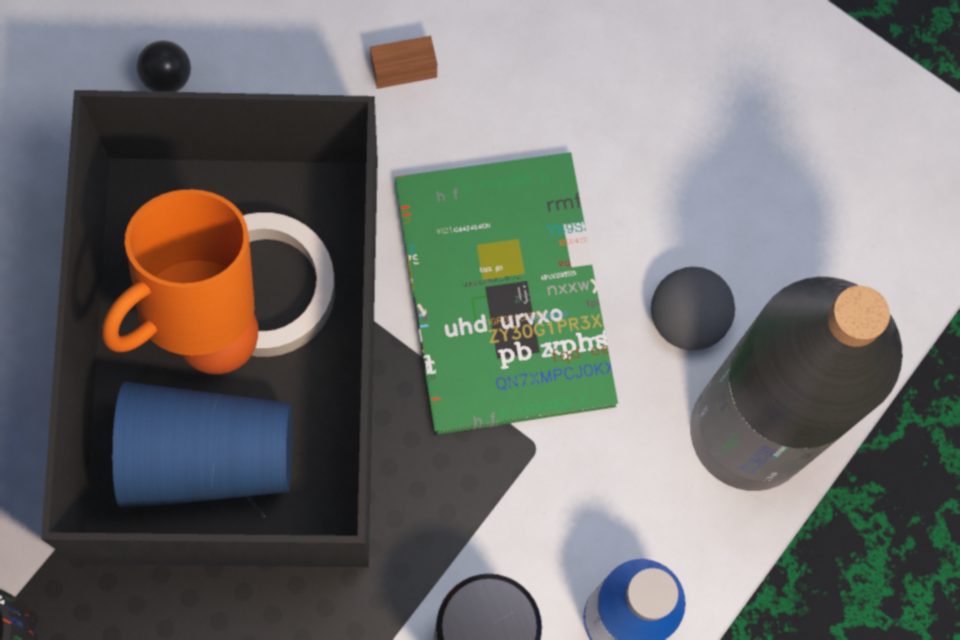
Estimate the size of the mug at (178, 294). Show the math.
True size ≈ 10.5 cm
Opposite edges: (176, 352), (183, 190)
Size in the image = √((183 - 176)² + (352 - 190)²) = 162 px
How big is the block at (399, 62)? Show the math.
True size ≈ 4.7 cm
Opposite edges: (372, 68), (435, 56)
Size in the image = √((435 - 372)² + (68 - 56)²) = 64 px
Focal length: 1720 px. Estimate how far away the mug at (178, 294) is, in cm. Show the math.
Distance from the camera = focal length · true size / size in the image = 1720 · 10.5 / 162 = 111.5 cm
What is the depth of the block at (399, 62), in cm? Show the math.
Distance from the camera = focal length · true size / size in the image = 1720 · 4.7 / 64 = 126.3 cm
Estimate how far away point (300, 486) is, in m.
1.196
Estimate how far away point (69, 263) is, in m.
1.116
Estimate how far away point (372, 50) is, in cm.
126.1
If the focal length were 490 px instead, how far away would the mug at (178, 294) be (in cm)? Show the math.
Distance from the camera = focal length · true size / size in the image = 490 · 10.5 / 162 = 31.8 cm
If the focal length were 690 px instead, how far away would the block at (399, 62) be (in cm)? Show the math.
Distance from the camera = focal length · true size / size in the image = 690 · 4.7 / 64 = 50.7 cm
